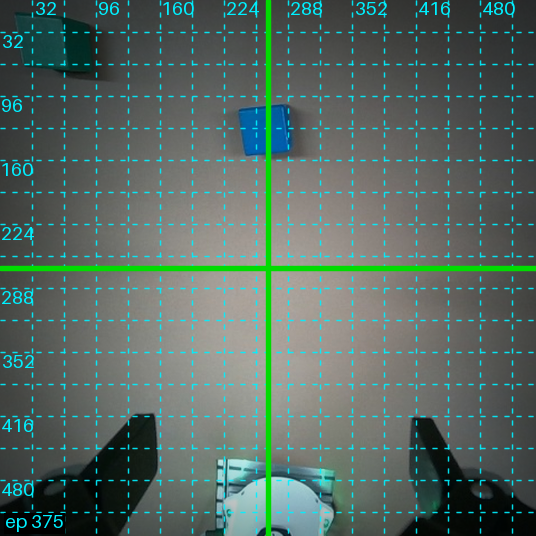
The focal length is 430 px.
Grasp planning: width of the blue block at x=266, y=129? 56 millimetres
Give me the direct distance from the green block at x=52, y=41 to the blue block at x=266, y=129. 233 millimetres
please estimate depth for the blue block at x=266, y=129 469 millimetres
